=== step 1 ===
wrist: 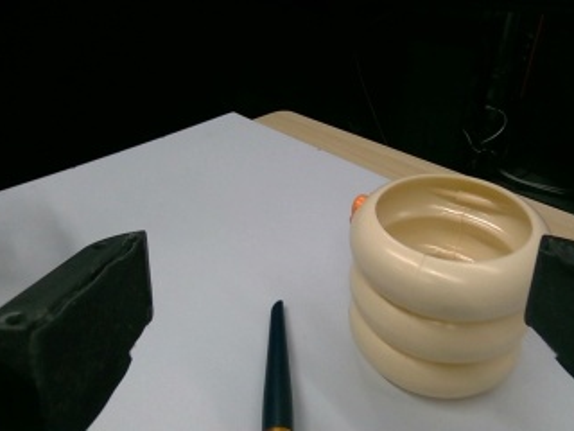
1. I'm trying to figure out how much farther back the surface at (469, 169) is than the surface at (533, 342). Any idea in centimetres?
about 122.7 cm
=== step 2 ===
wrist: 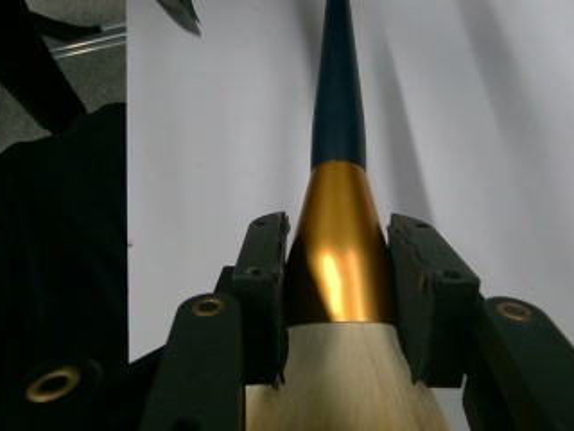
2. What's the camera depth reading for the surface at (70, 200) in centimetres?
about 31.0 cm
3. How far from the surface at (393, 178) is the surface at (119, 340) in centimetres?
about 21.5 cm
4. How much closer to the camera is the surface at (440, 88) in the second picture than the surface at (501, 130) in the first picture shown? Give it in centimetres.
117.6 cm
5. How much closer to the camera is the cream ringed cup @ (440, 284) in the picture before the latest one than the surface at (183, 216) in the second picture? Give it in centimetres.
3.9 cm
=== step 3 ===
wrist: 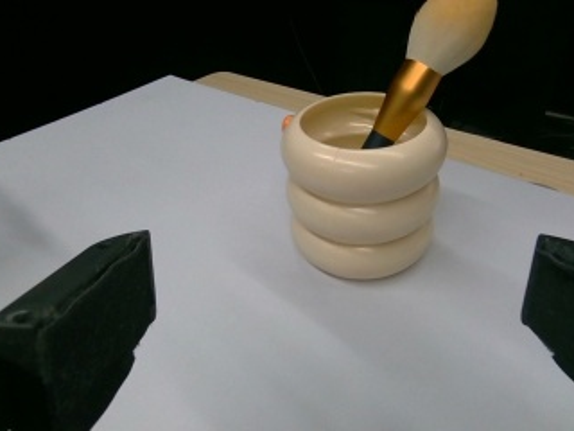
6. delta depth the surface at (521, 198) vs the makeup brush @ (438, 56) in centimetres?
about 9.1 cm
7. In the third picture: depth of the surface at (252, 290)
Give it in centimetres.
about 26.6 cm
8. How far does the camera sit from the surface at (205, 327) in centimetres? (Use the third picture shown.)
about 24.7 cm
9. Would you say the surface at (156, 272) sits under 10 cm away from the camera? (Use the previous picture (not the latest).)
no
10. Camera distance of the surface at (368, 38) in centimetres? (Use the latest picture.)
about 132.6 cm
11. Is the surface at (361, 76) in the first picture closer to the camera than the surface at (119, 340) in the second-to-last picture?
no
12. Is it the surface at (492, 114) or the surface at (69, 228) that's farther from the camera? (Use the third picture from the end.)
the surface at (492, 114)
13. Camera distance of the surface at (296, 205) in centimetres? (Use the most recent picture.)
about 24.9 cm
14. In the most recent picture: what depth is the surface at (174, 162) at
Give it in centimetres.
about 41.1 cm
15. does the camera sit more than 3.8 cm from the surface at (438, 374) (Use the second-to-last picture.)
yes
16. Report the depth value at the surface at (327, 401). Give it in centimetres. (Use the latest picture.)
about 20.2 cm
